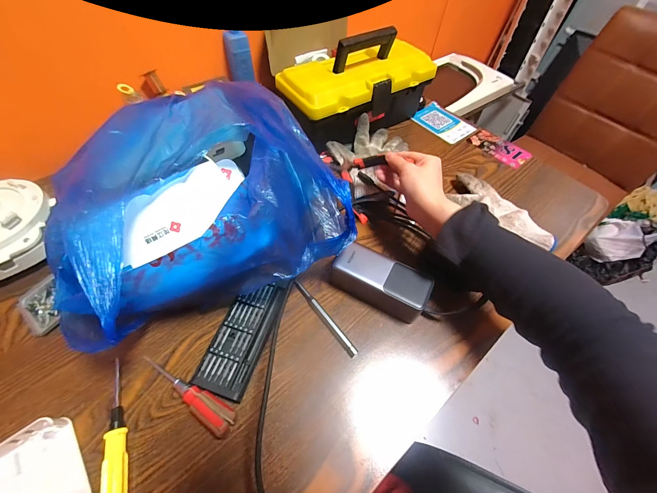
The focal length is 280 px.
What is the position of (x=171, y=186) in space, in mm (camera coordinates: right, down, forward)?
(-169, -65, 301)

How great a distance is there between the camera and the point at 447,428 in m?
0.92

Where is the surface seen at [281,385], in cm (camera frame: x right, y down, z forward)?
(-5.6, 16.5, 33.3)

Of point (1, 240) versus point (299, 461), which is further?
point (1, 240)

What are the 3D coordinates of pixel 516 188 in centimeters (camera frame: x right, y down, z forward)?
(35.6, -11.0, 53.2)

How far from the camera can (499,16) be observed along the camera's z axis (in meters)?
1.15

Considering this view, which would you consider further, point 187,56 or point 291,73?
point 187,56

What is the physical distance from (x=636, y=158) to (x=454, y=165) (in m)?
0.74

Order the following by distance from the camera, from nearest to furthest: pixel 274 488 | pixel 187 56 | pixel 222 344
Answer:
pixel 274 488, pixel 222 344, pixel 187 56

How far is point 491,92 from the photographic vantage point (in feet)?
2.82

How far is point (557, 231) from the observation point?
48.1 cm

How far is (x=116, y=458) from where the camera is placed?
0.28 m

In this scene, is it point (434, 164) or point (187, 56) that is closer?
point (434, 164)

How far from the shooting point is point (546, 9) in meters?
1.06

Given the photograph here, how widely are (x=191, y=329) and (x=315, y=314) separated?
0.16 metres

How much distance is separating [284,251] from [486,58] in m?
1.45

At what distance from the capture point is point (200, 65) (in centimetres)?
81.5

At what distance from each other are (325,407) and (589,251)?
1402 millimetres

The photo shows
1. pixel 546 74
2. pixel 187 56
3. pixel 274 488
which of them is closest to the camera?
pixel 274 488

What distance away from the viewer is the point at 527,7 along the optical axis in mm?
1049

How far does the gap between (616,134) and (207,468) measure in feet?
4.11

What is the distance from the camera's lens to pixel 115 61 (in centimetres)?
66.9

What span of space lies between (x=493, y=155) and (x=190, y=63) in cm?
84.1
